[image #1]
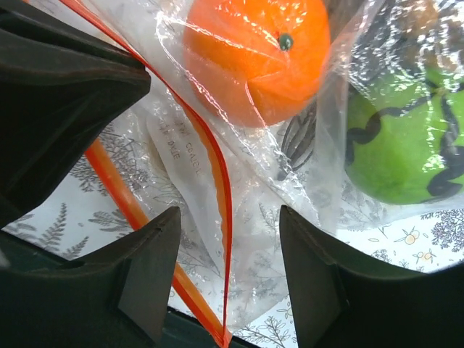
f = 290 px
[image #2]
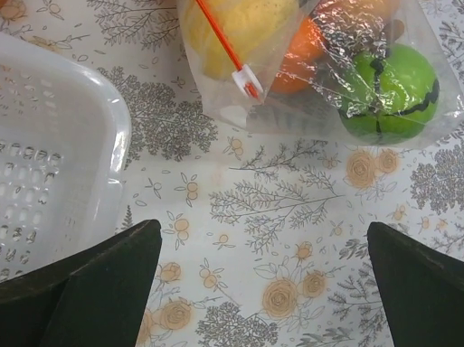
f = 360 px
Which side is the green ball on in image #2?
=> right
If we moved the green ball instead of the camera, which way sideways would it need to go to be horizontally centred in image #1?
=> left
